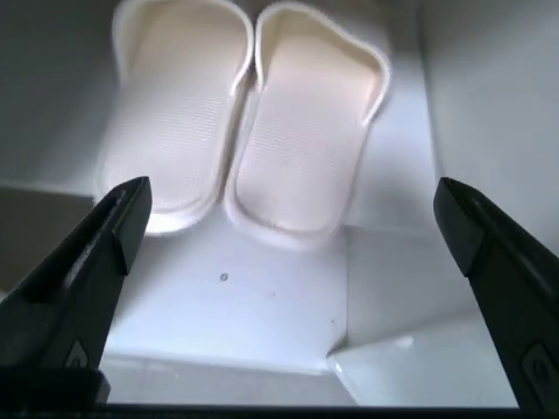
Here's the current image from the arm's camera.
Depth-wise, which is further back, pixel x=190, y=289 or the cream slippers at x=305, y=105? pixel x=190, y=289
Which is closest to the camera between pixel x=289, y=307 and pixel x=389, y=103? pixel x=389, y=103
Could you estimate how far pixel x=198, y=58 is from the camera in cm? 21.0
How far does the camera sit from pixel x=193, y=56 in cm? 21.0
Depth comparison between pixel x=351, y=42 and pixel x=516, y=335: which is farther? pixel x=351, y=42
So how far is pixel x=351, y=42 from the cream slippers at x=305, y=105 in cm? 4.4
